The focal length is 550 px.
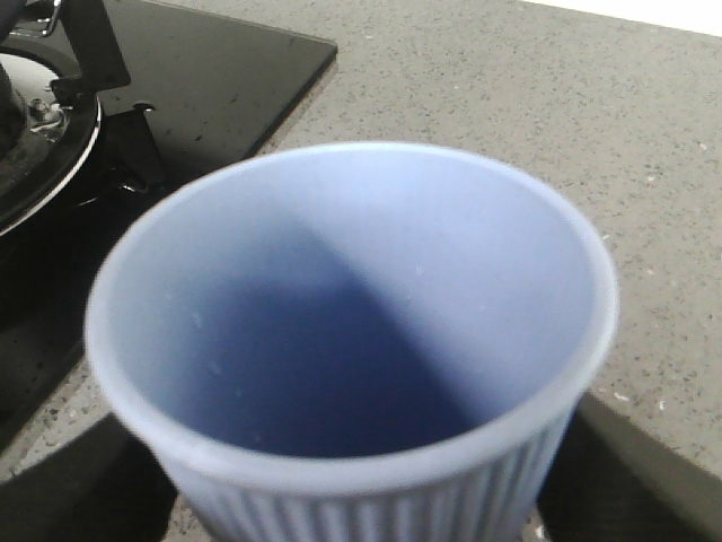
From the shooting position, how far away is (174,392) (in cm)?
9.2

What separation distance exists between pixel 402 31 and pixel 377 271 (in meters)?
0.265

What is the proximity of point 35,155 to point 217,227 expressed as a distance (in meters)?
0.197

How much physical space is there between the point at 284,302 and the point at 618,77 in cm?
27.5

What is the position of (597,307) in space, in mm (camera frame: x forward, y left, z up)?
(75, -32, -7)

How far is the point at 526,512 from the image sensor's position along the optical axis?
0.082 meters

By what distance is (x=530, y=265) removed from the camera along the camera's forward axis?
96 mm

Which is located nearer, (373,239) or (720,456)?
(373,239)

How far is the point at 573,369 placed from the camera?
0.067 m

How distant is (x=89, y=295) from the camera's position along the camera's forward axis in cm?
21.4

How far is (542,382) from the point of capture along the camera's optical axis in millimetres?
94

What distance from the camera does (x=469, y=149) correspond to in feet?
0.899

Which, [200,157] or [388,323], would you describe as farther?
[200,157]

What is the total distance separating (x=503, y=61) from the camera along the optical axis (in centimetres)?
32.1

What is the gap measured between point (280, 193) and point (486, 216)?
39mm

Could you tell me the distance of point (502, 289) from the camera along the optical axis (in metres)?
0.104

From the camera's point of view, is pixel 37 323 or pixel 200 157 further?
pixel 200 157

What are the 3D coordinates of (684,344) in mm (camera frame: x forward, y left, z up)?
(209, -122, -32)

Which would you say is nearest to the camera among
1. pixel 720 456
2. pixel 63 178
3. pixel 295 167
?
pixel 295 167

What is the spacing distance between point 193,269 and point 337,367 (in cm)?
4.5

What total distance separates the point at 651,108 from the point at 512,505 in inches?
11.10

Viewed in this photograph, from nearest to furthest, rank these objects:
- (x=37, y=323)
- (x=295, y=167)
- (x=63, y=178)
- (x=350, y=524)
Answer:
1. (x=350, y=524)
2. (x=295, y=167)
3. (x=37, y=323)
4. (x=63, y=178)

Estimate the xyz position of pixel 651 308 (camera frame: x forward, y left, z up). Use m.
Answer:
(0.218, -0.114, -0.020)
